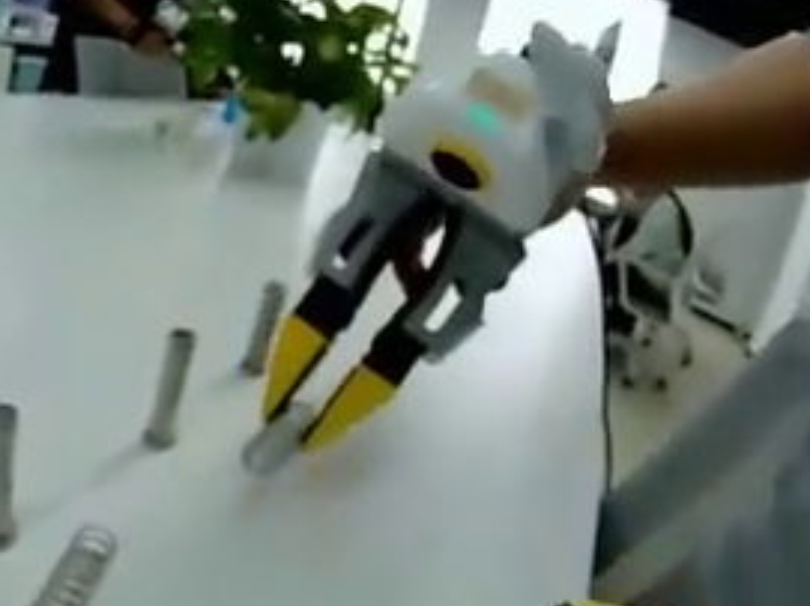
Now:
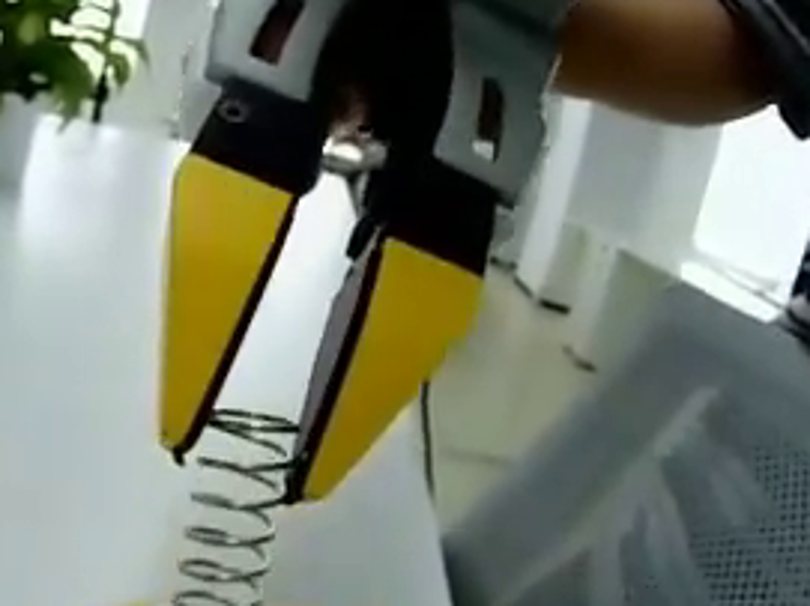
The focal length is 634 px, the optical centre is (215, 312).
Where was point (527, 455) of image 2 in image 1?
[675, 437]
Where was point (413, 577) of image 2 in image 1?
[575, 507]
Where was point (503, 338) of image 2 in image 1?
hidden
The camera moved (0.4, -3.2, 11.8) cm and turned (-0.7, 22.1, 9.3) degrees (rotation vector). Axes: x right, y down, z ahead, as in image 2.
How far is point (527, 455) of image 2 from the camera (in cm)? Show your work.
In image 1: (675, 437)
Lens distortion: too large to triangulate
Estimated depth ≈ 26.6 cm
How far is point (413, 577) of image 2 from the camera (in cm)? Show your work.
In image 1: (575, 507)
Lens distortion: too large to triangulate
Estimated depth ≈ 24.7 cm
